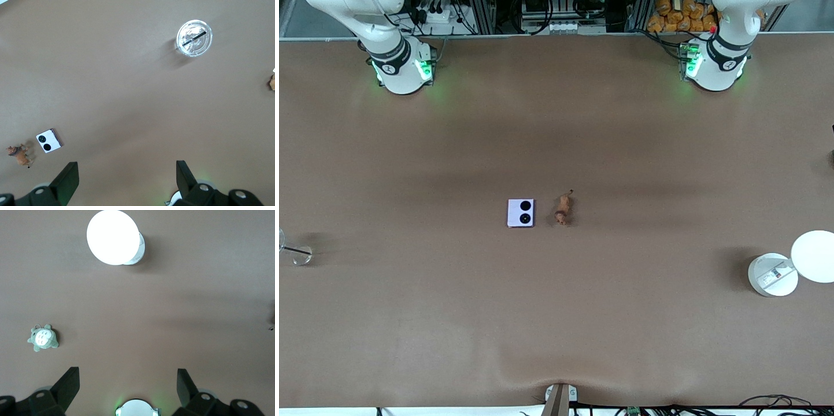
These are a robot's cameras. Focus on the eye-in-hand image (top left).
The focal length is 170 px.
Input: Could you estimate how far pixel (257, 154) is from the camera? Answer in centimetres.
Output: Roughly 67.2 centimetres.
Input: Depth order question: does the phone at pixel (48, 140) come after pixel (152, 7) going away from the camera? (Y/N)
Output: Y.
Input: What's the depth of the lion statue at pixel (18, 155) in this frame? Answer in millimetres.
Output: Roughly 680 millimetres.
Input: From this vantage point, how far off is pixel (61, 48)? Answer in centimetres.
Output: Roughly 60.8 centimetres.
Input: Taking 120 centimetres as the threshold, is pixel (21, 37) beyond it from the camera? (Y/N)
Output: N.
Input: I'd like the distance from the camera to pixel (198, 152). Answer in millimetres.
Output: Roughly 679 millimetres.
